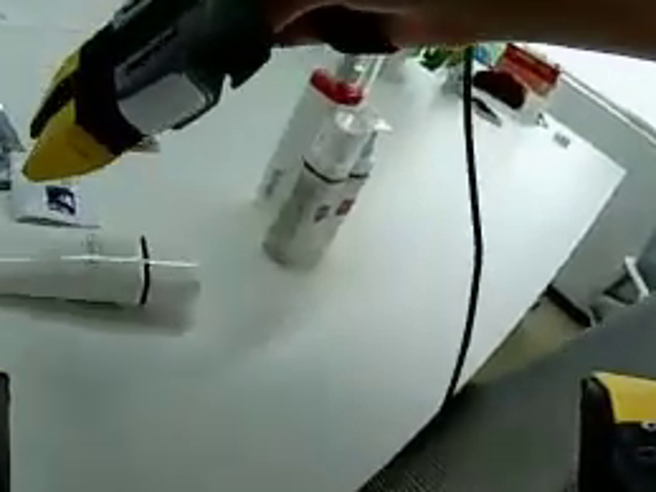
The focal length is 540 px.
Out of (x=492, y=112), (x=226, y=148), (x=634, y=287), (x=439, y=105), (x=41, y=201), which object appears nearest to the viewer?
(x=41, y=201)

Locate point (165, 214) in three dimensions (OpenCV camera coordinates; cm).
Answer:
(-12.3, -2.2, 39.5)

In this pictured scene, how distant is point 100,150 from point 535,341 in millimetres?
2093

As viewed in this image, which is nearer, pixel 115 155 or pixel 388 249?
pixel 115 155

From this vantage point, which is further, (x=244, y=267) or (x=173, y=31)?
(x=244, y=267)

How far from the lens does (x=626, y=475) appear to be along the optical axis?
0.075m

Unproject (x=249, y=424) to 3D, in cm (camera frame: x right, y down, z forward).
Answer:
(-4.2, 10.1, 28.6)

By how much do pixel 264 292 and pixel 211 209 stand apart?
0.094 meters

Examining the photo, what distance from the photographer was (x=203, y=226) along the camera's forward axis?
40.7 cm

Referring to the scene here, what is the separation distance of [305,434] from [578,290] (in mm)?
2475

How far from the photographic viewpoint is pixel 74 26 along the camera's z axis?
0.576 metres

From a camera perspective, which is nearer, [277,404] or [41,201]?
[277,404]

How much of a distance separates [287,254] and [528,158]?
2.863 ft

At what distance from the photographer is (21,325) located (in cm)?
25.6

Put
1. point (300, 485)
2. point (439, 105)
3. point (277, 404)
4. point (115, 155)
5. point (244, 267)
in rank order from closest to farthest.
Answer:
point (115, 155) → point (300, 485) → point (277, 404) → point (244, 267) → point (439, 105)

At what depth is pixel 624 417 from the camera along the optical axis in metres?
0.090

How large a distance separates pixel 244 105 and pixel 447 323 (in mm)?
360

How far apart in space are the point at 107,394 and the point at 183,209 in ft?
0.617

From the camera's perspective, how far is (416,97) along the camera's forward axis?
1073 mm

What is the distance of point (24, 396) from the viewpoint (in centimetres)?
22.7

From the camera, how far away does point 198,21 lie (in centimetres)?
18.1

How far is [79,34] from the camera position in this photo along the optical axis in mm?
566

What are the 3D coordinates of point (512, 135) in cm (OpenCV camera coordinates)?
(45.0, -25.2, 122.5)
